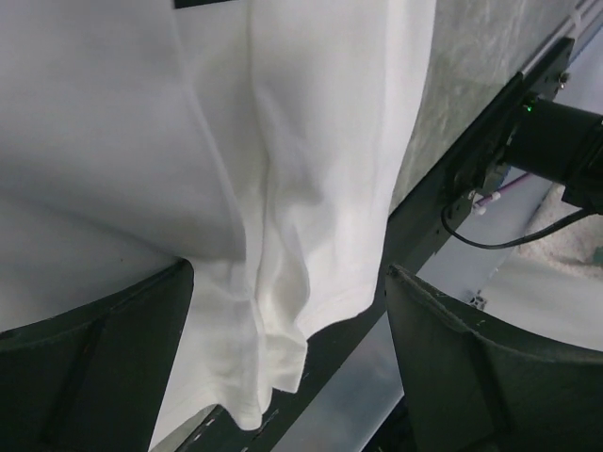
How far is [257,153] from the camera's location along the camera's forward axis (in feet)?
0.500

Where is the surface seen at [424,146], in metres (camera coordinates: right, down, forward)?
(0.086, -0.056, 0.253)

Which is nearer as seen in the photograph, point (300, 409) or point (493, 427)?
point (493, 427)

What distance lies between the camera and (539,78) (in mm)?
326

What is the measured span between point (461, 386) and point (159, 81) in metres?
0.113

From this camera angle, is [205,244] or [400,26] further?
[400,26]

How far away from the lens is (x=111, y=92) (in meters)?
0.102

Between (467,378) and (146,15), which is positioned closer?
(467,378)

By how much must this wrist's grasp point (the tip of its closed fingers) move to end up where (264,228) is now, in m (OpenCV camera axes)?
(-0.011, -0.018, 0.025)

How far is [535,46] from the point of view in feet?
1.012

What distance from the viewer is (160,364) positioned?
120 mm

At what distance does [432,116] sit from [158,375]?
0.217 m

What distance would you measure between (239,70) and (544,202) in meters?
0.793

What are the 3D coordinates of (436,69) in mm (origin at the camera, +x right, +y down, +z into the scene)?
(80, -94, 215)

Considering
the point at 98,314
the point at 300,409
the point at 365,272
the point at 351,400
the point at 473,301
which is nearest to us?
the point at 98,314

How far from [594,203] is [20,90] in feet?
1.158

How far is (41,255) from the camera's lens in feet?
0.363

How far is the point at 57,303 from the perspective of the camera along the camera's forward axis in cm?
12.1

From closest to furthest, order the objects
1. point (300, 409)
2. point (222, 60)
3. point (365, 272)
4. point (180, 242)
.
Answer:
point (222, 60)
point (180, 242)
point (365, 272)
point (300, 409)

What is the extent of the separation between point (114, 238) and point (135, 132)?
38mm

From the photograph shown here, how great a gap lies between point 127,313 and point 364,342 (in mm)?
291

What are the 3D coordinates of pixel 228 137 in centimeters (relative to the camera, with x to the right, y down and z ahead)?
(-2.7, -3.4, 13.9)

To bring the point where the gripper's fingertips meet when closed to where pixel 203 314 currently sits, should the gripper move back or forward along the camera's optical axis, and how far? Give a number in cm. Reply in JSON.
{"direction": "forward", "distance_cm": 2.1}

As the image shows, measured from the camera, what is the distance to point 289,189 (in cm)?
17.1

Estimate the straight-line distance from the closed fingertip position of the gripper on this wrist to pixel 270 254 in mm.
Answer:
37

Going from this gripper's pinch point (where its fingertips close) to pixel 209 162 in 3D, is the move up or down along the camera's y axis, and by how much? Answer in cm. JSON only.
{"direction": "up", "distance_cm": 4.2}

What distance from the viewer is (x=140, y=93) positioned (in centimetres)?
10.7
